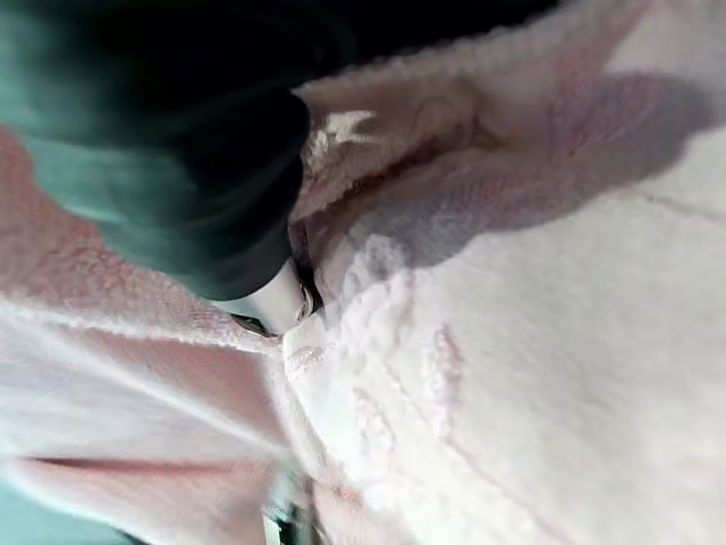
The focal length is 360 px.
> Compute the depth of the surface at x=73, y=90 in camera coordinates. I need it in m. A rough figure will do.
Its depth is about 0.05 metres.
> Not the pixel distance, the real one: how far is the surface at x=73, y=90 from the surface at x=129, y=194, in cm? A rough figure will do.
Around 2 centimetres.
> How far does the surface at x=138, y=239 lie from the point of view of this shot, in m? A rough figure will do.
0.08 metres.
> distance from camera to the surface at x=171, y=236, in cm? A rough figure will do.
Close to 8 centimetres.
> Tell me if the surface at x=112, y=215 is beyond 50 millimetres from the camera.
yes
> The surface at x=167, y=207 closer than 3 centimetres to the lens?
no
